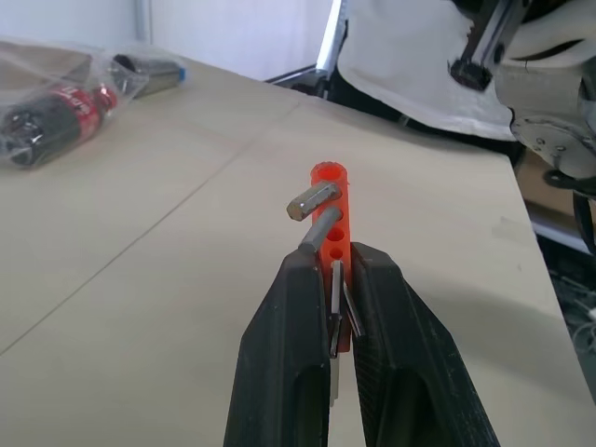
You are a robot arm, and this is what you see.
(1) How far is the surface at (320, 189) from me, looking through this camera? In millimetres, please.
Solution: 93
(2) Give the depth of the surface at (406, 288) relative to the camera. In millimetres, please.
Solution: 73
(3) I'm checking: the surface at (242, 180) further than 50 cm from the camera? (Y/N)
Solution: N
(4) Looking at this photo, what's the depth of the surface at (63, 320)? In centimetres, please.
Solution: 23.1
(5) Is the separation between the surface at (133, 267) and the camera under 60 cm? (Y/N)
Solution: Y
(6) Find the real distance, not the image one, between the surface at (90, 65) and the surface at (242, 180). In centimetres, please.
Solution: 22.8
